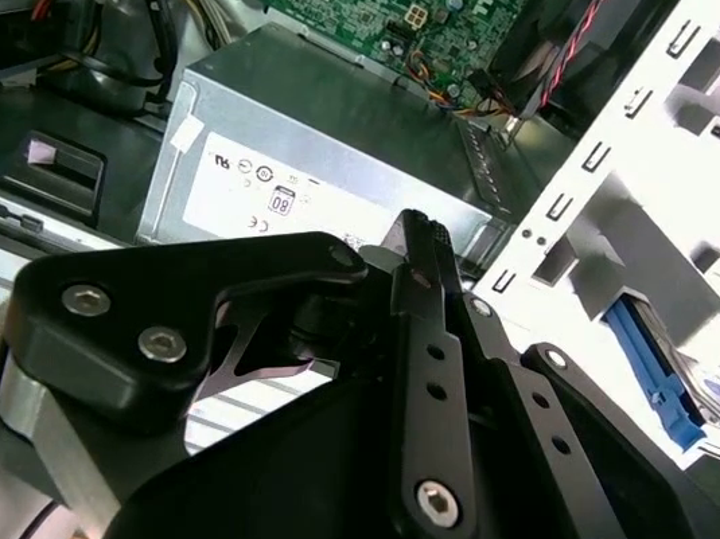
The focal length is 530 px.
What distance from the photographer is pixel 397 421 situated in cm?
7.3

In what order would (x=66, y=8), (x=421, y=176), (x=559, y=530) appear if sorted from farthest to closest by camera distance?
(x=66, y=8)
(x=421, y=176)
(x=559, y=530)

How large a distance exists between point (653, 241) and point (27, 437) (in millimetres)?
344

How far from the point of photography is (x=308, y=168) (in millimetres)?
212

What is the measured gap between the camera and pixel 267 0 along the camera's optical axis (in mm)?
310

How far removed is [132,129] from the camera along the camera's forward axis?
1.158 feet

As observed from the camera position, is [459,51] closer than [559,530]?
No

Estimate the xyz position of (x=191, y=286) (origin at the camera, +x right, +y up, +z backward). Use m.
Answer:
(-0.027, -0.003, -0.088)

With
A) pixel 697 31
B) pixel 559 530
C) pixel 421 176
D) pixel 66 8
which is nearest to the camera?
pixel 559 530

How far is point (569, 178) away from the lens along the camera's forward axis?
190 millimetres

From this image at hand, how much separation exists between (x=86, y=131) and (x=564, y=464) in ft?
1.102

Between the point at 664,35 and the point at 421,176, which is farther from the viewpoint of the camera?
the point at 421,176

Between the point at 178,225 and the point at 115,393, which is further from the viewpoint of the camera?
the point at 178,225

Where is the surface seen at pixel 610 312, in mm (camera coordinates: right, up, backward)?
(178, -31, -371)

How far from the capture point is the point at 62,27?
315 millimetres

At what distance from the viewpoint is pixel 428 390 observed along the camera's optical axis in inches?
3.34

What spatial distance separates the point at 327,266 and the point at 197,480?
0.190 ft

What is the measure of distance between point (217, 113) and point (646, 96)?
152 mm

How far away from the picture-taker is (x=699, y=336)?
256mm

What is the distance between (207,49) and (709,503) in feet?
1.106

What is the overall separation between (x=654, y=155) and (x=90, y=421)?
377 millimetres

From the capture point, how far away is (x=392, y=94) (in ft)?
1.039

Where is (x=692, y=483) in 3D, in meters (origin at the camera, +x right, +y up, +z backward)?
(0.058, -0.037, -0.089)
